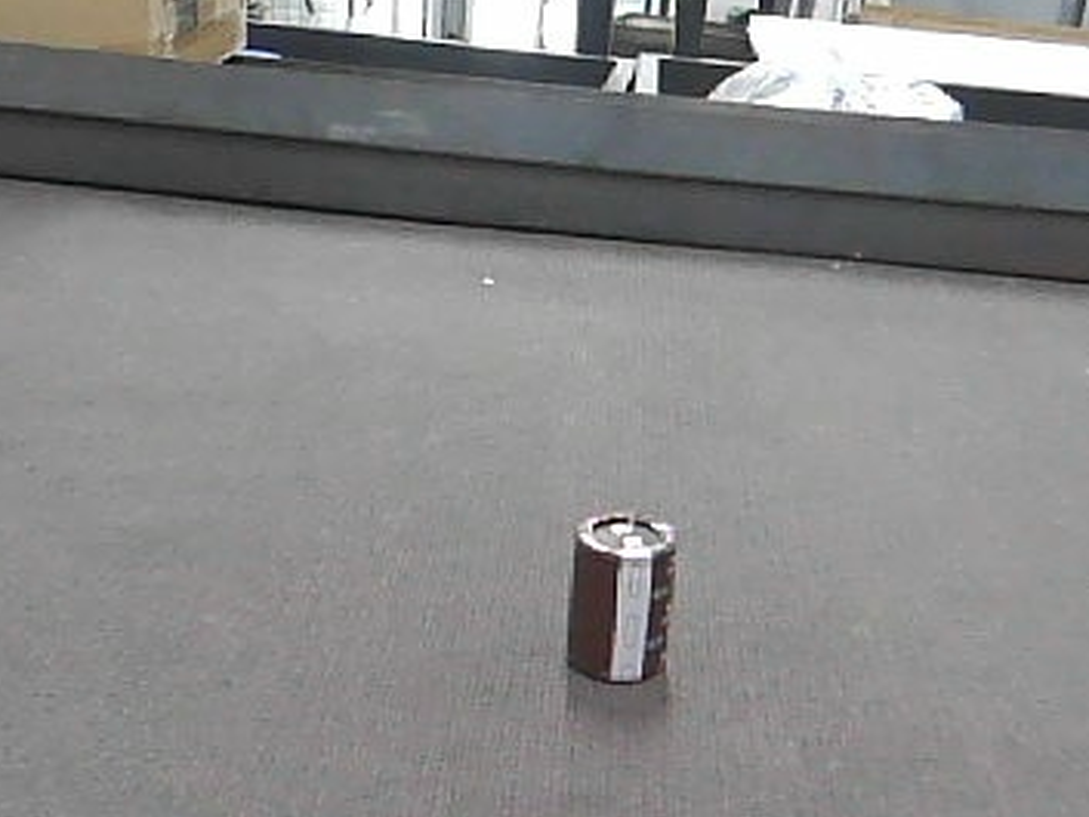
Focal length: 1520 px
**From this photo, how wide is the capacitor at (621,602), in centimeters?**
I'd say 3 centimeters.

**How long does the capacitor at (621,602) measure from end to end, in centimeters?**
5 centimeters.

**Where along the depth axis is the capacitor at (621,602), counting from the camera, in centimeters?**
About 44 centimeters.

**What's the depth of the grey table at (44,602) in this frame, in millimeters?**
Its depth is about 469 millimeters.

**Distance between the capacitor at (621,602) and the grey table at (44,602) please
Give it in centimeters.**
It comes to 18 centimeters.

